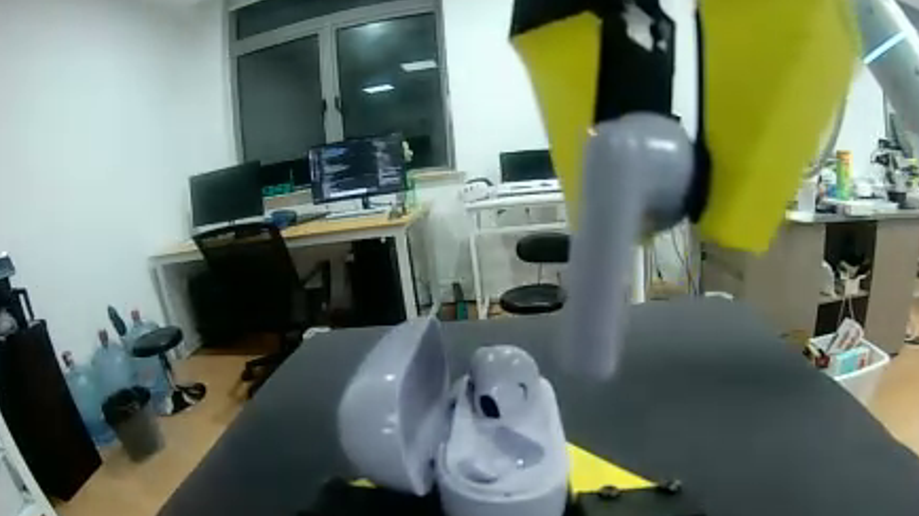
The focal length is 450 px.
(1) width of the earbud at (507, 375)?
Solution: about 1.4 centimeters
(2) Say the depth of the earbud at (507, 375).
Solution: about 9.2 centimeters
